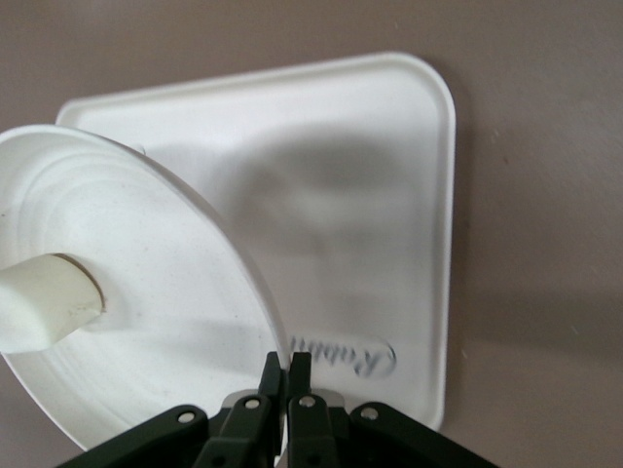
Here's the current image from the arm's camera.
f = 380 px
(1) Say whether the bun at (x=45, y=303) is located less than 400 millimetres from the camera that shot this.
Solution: Yes.
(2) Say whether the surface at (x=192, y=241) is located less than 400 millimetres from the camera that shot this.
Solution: Yes.
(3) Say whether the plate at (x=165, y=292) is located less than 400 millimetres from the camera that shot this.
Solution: Yes.
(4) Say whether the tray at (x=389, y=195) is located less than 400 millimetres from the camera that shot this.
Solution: Yes.
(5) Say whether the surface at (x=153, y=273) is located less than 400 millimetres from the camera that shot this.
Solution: Yes.
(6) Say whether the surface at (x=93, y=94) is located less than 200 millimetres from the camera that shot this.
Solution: No.
